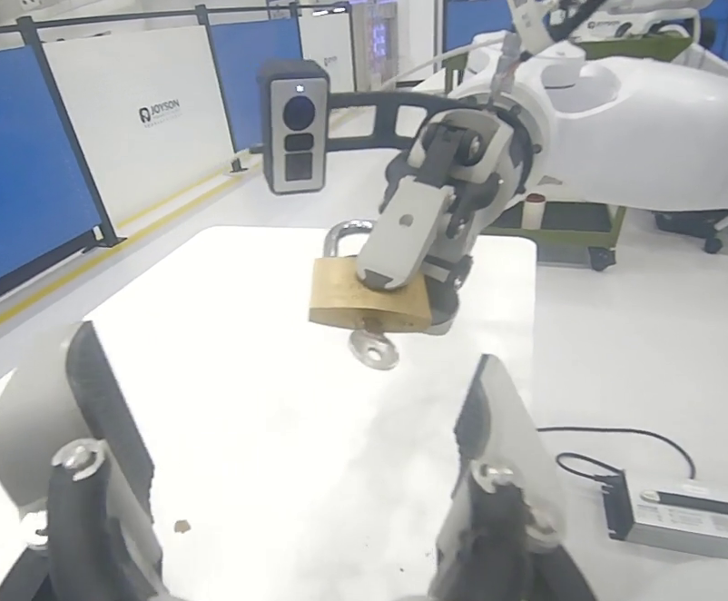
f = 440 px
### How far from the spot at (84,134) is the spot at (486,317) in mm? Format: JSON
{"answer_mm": 2545}

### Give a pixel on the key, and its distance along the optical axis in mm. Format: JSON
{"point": [375, 351], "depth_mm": 168}

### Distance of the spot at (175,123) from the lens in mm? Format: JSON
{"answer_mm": 2870}

